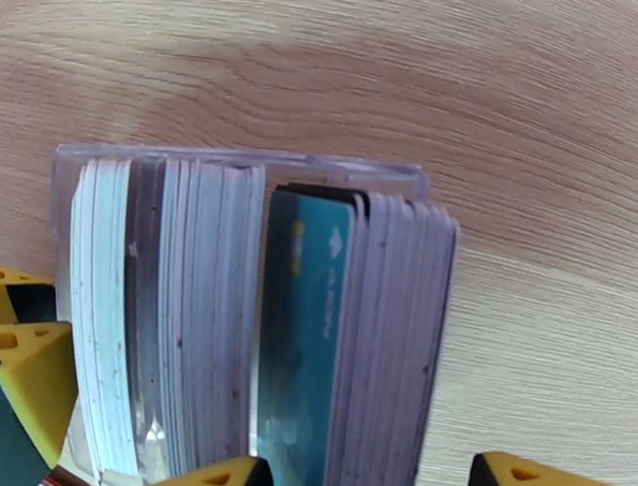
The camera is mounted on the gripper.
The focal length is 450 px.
| the teal card @ column 302, row 345 depth estimate | 8 cm. |
| the surface at column 593, row 388 depth | 15 cm. |
| the surface at column 481, row 99 z-depth | 14 cm. |
| closer one (the surface at column 143, row 193, the surface at column 349, row 362) | The surface at column 349, row 362. |
| closer one (the surface at column 453, row 53, the surface at column 135, row 303) | The surface at column 135, row 303. |
| estimated depth of the surface at column 175, row 72 | 15 cm. |
